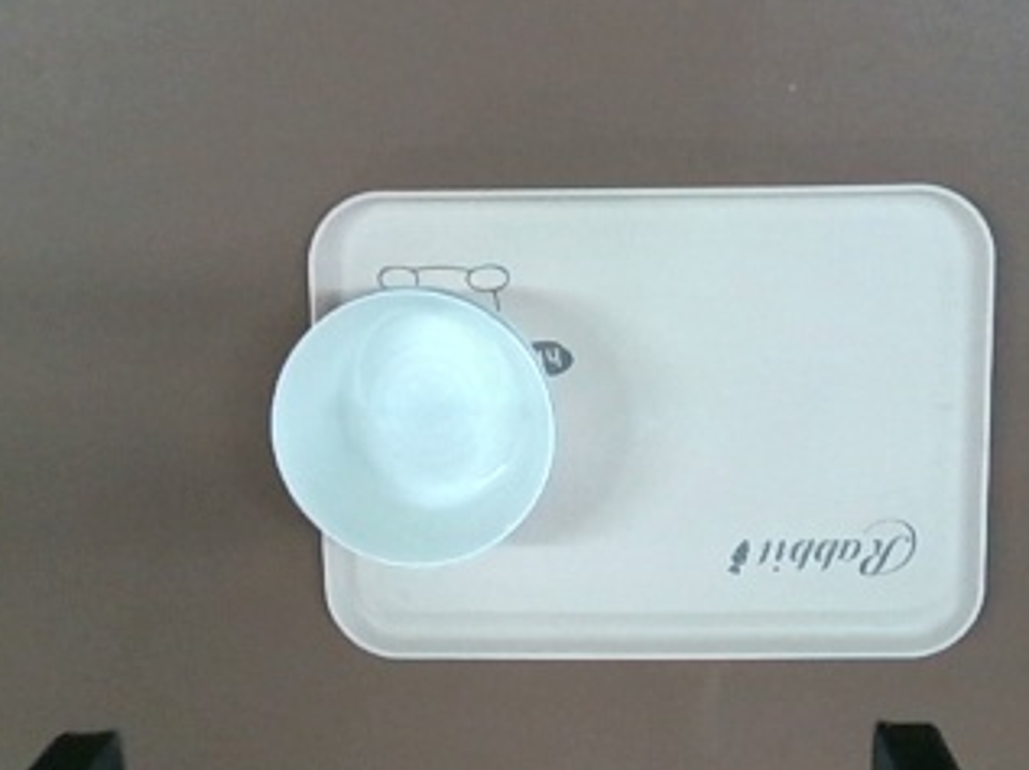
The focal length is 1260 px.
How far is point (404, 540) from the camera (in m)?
0.554
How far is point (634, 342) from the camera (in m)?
0.573
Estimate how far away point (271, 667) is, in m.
0.605
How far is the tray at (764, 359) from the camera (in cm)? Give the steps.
Real size ≈ 21.9 cm
Edge pixels: (649, 192), (655, 657)
Apparent size = sqrt((655 - 649)^2 + (657 - 192)^2) = 465 px
Depth = focal length * real size / apparent size = 1260 * 21.9 / 465 = 59.3 cm
